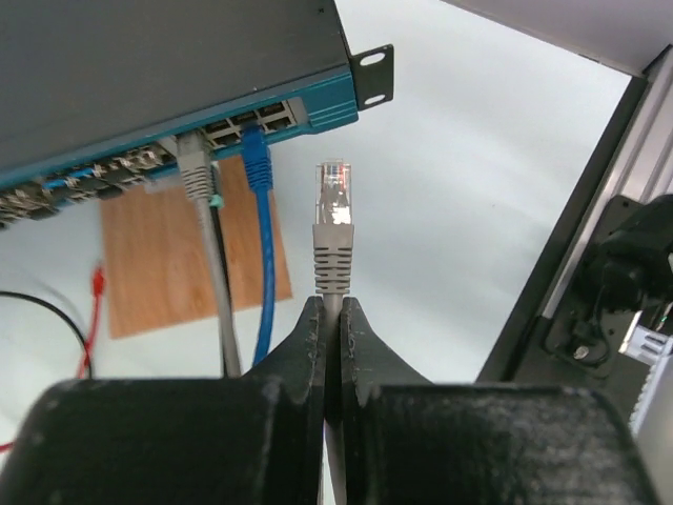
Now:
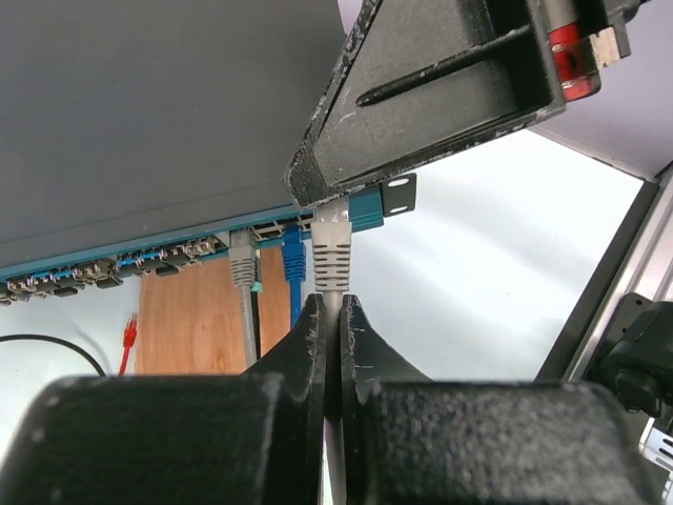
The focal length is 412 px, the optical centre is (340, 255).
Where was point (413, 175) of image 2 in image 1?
[390, 47]
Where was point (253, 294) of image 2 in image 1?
[213, 208]
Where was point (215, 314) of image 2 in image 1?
[186, 252]
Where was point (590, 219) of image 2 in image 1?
[576, 121]
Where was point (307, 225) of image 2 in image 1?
[270, 125]
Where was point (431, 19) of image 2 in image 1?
out of view
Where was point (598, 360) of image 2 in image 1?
[586, 265]
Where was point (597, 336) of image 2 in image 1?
[584, 240]
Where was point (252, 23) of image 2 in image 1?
out of view
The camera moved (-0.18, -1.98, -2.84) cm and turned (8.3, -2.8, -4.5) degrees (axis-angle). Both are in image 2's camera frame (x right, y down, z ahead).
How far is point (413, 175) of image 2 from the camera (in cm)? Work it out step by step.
Match in image 1: (390, 47)
Lens distortion: small
With the camera's turn undone = (390, 47) rotated by (-8.3, 2.8, 4.5) degrees = (420, 121)
Disparity in y = 121 - 175 = -54 px
Pixels from centre = 121 - 255 = -134 px
Depth = (focal length * move down - pixels from centre * move ahead) / disparity = (412 * (-1.98) - (-134) * (-2.84)) / (-54) = (-815.76 - 380.56) / (-54) = -1196.32 / (-54) = 22.2 cm
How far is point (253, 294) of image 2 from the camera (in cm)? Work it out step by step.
Match in image 1: (213, 208)
Lens distortion: small
With the camera's turn undone = (213, 208) rotated by (-8.3, 2.8, 4.5) degrees = (237, 259)
Disparity in y = 259 - 294 = -35 px
Pixels from centre = 259 - 255 = 4 px
Depth = (focal length * move down - pixels from centre * move ahead) / disparity = (412 * (-1.98) - 4 * (-2.84)) / (-35) = (-815.76 - (-11.36)) / (-35) = -804.4 / (-35) = 23.0 cm
